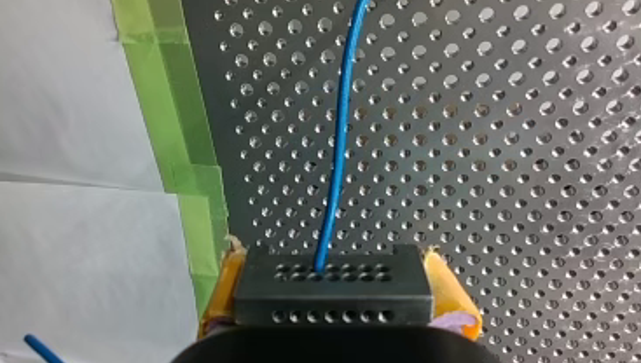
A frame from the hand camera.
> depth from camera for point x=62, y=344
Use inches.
22.3in
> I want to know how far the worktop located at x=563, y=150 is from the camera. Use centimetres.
35.2cm
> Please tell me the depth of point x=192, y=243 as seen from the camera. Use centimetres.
44.6cm
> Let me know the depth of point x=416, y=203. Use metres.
0.389m
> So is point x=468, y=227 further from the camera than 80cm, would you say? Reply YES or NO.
NO
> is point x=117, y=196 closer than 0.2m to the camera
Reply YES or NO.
NO
